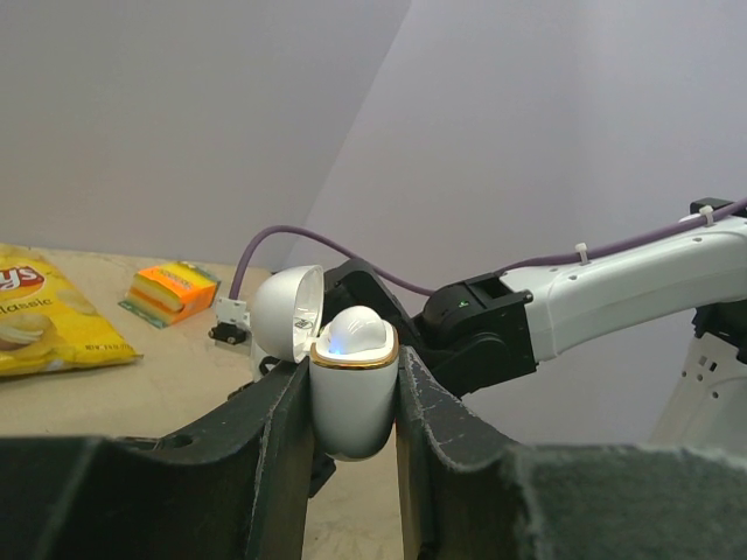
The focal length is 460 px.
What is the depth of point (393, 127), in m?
0.915
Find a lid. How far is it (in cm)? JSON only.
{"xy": [284, 312], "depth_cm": 10.9}
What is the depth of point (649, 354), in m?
0.680
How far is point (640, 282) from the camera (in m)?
0.314
